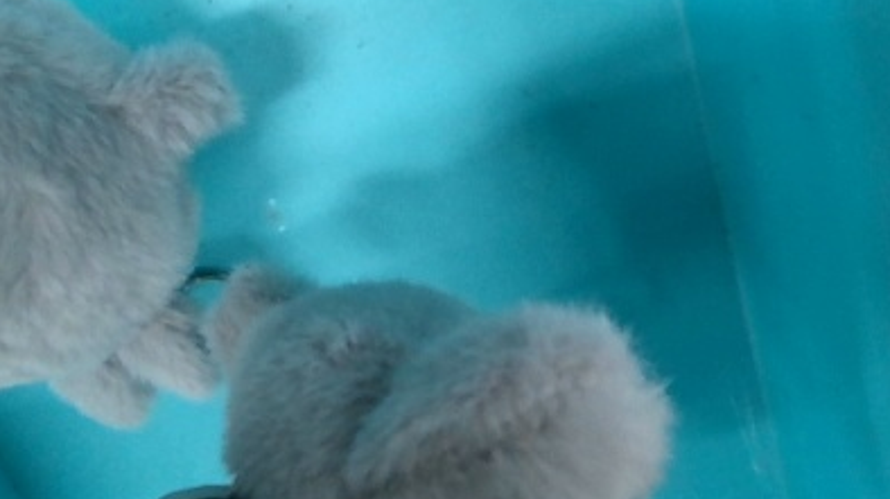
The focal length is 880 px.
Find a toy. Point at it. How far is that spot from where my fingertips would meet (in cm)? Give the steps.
Where the fingertips would meet: pixel (381, 485), depth ≈ 16.4 cm
Toy: pixel (432, 436), depth ≈ 11.3 cm
Ahead = object depth - fingertip depth = 11.3 - 16.4 = -5.1 cm
Right of the fingertips ≈ 1.0 cm
Down from the fingertips ≈ -2.6 cm
Straight-line distance = √(ahead² + right² + down²) = √((-5.1)² + 1.0² + (-2.6)²) = 5.8 cm
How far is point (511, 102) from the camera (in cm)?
21.4
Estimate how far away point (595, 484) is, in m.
0.112
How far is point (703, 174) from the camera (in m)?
0.219
